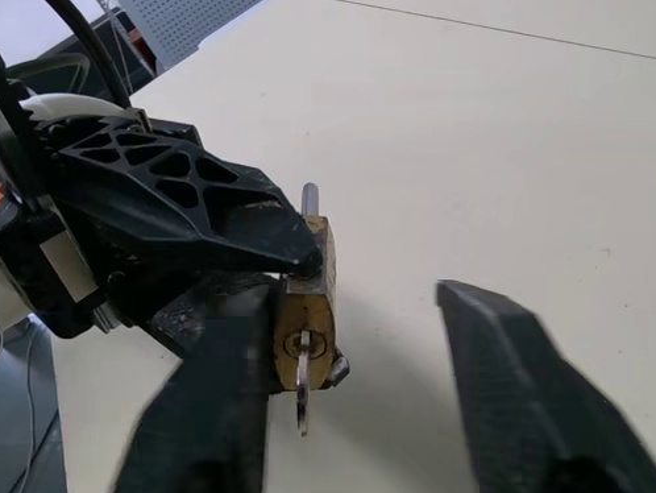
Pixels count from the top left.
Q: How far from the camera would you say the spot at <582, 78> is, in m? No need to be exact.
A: Close to 0.32 m.
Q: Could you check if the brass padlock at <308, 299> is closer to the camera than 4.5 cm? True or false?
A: False
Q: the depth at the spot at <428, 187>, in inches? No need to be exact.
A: Its depth is about 12 in.
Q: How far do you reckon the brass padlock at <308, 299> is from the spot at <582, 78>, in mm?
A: Approximately 296 mm.
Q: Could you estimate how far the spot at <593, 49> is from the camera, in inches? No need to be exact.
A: 13 in, roughly.
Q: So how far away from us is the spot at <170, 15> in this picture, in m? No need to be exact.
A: Somewhere near 1.20 m.
